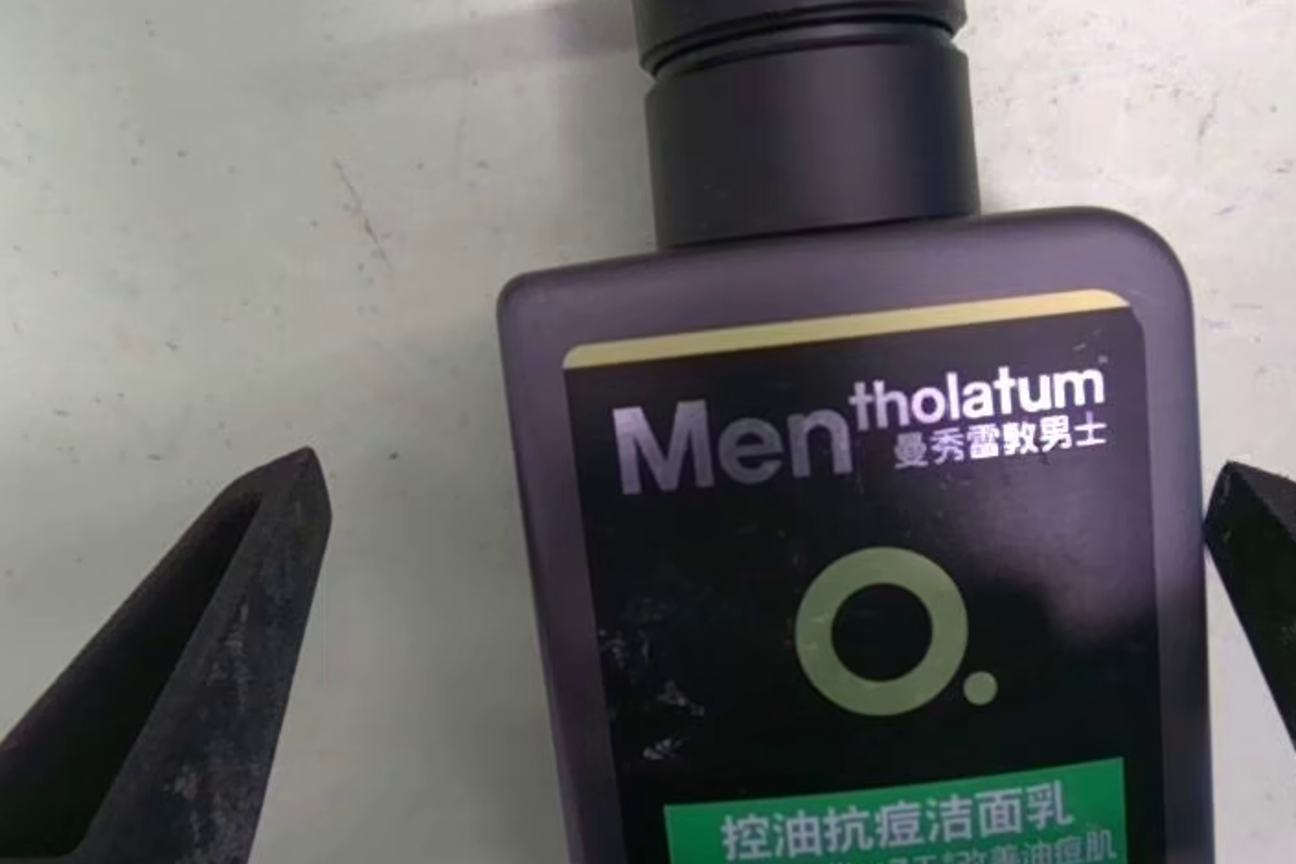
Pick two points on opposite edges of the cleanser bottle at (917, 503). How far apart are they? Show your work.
Physical span ≈ 6.2 cm
Edges: (528, 538), (1200, 479)
Apparent span = √((1200 - 528)² + (538 - 479)²) = 675 px
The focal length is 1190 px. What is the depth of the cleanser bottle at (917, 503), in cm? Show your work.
Distance from the camera = focal length × physical span / apparent span = 1190 × 6.2 / 675 = 10.9 cm
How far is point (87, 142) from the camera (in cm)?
13.7
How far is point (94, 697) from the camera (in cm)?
8.7
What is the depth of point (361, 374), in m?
0.141
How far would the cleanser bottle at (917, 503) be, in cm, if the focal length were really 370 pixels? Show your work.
Distance from the camera = focal length × physical span / apparent span = 370 × 6.2 / 675 = 3.4 cm
